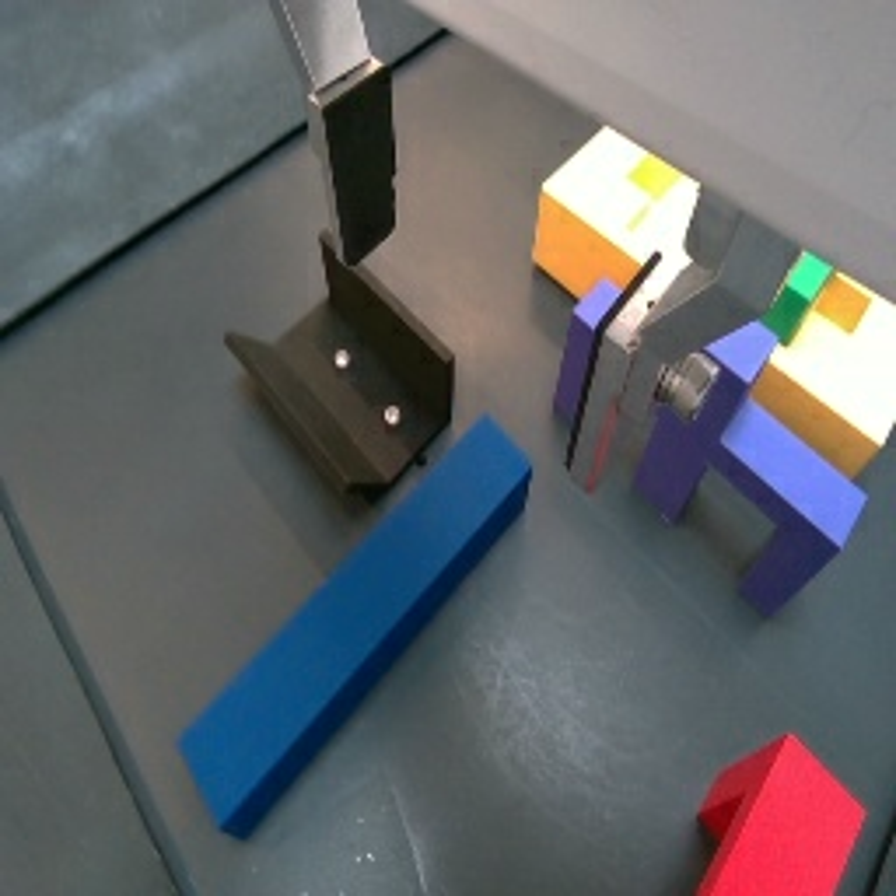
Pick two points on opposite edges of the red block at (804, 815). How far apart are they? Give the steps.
Actual size: about 6.7 cm
Opposite edges: (701, 815), (862, 815)
Size in pixels = 862 - 701 = 161 px
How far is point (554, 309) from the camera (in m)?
0.399
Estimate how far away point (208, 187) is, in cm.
45.3
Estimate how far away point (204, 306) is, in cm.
40.3
